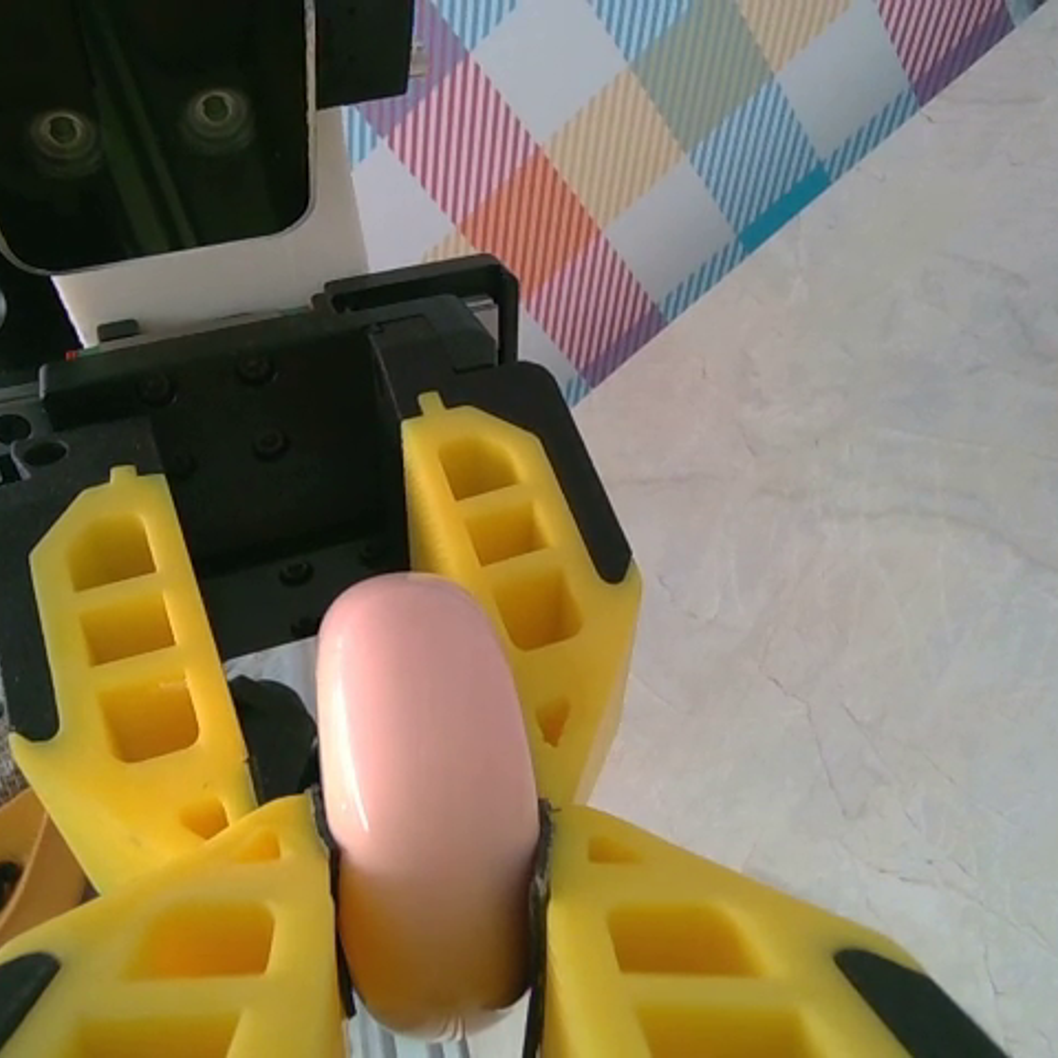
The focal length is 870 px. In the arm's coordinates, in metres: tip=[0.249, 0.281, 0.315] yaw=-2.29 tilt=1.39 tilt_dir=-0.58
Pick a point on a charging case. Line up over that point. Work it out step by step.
Charging case: pixel (422, 772)
Where the gripper would land: (442, 858)
Gap right in the image ≈ 0.013 m, after correcting for the viewing angle (in raw pixels, the point is left of the landing spot)
Gap up in the image ≈ -0.004 m
Image right, in the arm's axes = (cos(yaw), sin(yaw)) = (cos(-2.29), sin(-2.29)) = (-0.659, -0.752)
Image up, in the arm's axes = (-sin(yaw), cos(yaw)) = (0.752, -0.659)
Move = gap right * image right + gap up * image up = 0.013 * (-0.659, -0.752) + (-0.004) * (0.752, -0.659) = (-0.012, -0.007) m
Target = tip + move = (0.249, 0.281) + (-0.012, -0.007) = (0.237, 0.274) m
Distance to move = sqrt((-0.012)^2 + (-0.007)^2) = 0.014 m
Lined up before moving (within 0.02 m)? 0.014 < 0.02, so yes
